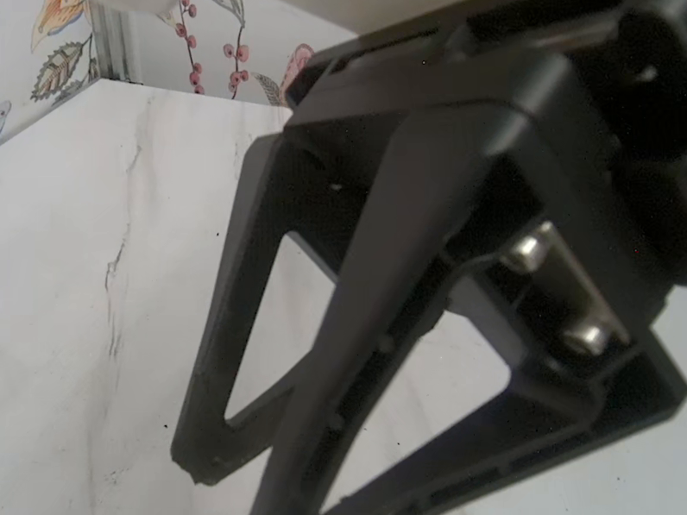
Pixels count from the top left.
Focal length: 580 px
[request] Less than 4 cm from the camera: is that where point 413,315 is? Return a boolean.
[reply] false
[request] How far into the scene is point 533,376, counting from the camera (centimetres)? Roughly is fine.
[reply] 12 cm
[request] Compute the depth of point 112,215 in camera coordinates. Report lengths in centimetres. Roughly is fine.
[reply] 45 cm
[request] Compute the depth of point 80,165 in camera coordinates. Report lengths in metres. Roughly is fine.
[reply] 0.51 m
